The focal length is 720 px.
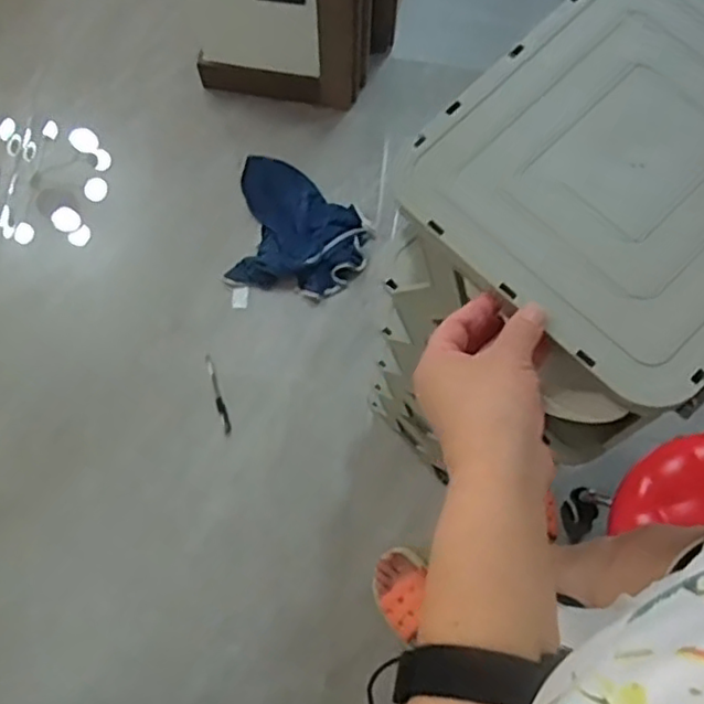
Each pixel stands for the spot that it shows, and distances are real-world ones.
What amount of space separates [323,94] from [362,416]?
2.068 ft

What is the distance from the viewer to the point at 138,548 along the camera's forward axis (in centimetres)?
121.2

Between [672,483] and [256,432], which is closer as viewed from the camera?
[672,483]

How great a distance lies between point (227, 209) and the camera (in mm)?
1359

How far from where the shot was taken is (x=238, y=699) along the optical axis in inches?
46.31

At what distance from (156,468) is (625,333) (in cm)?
98.8

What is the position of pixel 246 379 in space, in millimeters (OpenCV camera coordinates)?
(-190, 49, 1291)

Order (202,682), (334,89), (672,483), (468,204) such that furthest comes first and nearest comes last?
(334,89) > (202,682) > (672,483) > (468,204)

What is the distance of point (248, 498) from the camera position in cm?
124.9

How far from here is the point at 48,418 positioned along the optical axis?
1.263 meters

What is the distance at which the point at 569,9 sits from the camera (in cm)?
49.5

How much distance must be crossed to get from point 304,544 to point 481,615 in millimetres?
974

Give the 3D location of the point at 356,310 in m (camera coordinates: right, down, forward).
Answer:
(0.009, -0.078, 1.353)

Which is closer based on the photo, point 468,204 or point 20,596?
point 468,204

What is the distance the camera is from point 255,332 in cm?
130.9

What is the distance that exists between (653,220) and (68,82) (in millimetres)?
1463

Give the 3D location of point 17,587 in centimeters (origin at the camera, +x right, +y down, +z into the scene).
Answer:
(-55.5, 39.0, 118.4)

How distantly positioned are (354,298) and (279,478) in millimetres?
363

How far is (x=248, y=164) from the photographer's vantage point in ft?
4.530

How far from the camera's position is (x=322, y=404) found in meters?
1.310

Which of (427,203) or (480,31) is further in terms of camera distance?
(480,31)

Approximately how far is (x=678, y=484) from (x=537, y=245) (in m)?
0.754

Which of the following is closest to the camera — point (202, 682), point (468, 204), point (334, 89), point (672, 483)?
point (468, 204)
